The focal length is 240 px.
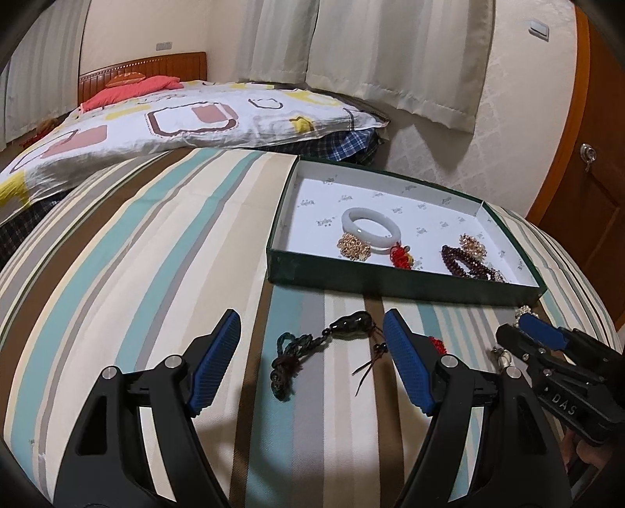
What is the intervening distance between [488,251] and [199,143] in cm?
61.9

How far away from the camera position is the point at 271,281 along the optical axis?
19.0 cm

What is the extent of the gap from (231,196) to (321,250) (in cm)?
13.8

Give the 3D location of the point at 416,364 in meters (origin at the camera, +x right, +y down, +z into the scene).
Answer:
(0.038, 0.041, 0.076)

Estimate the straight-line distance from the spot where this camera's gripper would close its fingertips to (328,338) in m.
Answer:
0.041

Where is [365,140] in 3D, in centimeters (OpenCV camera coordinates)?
(19.6, -41.4, 80.4)

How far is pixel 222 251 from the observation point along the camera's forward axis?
20.8 centimetres

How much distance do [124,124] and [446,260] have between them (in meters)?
0.746

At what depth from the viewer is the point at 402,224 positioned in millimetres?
291

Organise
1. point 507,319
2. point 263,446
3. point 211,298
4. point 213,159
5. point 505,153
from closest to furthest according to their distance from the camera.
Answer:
point 263,446, point 211,298, point 507,319, point 213,159, point 505,153

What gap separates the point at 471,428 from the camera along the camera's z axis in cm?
10.8

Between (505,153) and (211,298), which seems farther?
(505,153)

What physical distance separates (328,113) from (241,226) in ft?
2.351

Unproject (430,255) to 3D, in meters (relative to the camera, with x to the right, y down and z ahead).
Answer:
(0.135, 0.003, 0.253)

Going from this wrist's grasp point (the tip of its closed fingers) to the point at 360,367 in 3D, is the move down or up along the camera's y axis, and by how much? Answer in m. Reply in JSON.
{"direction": "down", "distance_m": 0.042}

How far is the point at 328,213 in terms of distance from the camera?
0.281m

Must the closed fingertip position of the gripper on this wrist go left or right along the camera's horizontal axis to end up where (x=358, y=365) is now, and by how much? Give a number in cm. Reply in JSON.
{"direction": "right", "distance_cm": 3.1}

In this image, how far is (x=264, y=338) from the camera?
15.3 centimetres

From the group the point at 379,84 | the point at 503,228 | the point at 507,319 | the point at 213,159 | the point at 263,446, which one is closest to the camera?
the point at 263,446

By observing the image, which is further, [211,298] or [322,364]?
[211,298]

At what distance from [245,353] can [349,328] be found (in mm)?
72

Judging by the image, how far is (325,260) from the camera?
171 mm

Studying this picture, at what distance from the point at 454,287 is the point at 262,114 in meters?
0.707

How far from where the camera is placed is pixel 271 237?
0.590 feet

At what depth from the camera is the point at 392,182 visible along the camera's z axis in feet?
1.116

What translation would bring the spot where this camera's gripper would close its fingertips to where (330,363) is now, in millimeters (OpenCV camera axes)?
(12, 37, 15)
